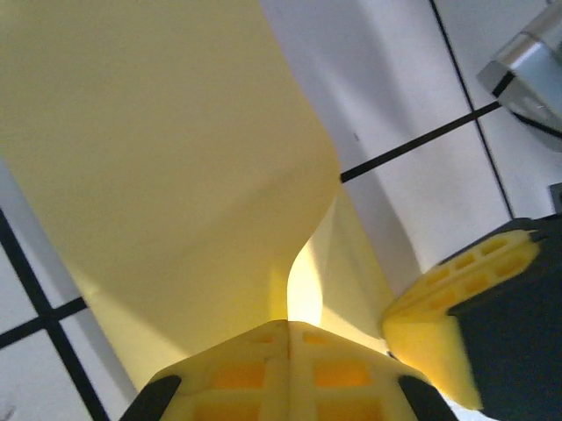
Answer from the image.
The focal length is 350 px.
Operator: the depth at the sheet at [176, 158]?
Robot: 0.116 m
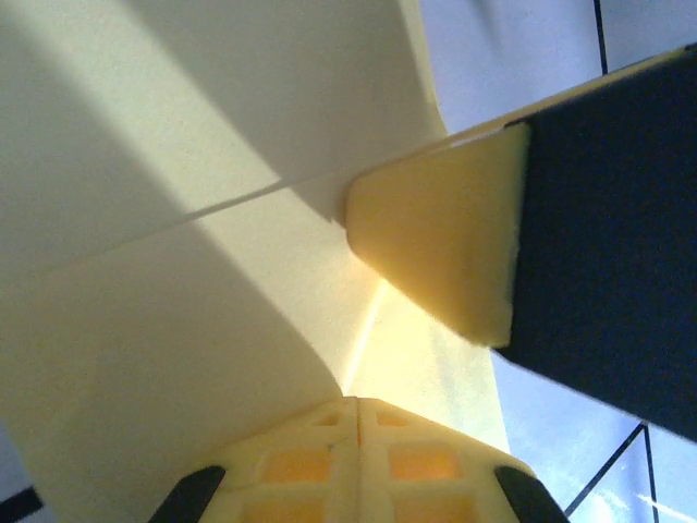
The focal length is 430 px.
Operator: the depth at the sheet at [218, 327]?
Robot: 0.078 m
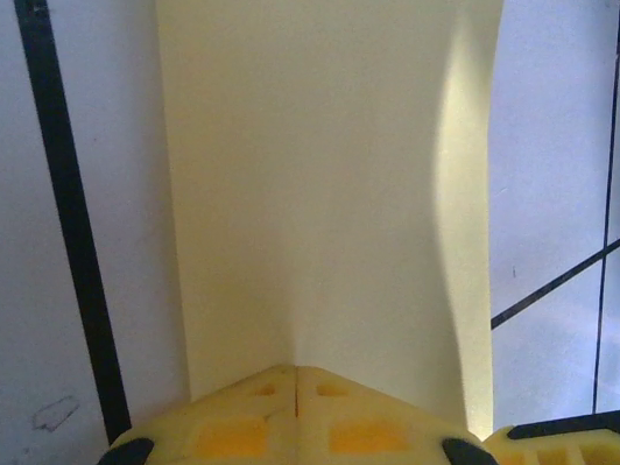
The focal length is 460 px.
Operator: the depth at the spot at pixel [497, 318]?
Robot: 0.148 m
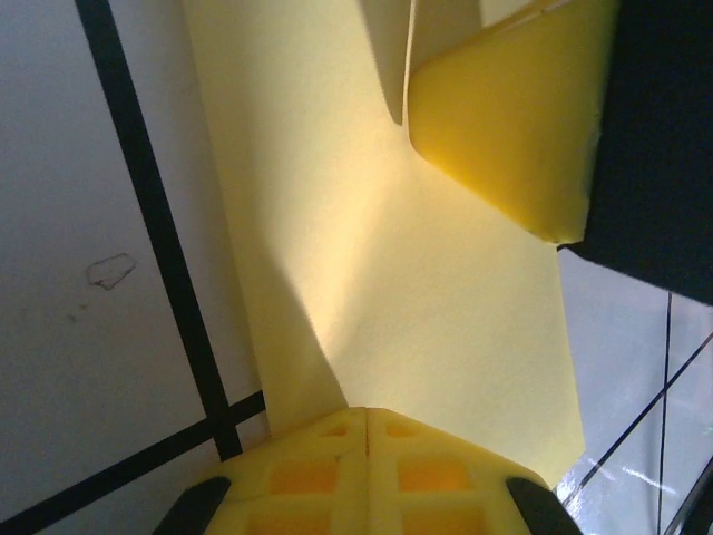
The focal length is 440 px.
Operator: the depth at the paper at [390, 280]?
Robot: 0.093 m
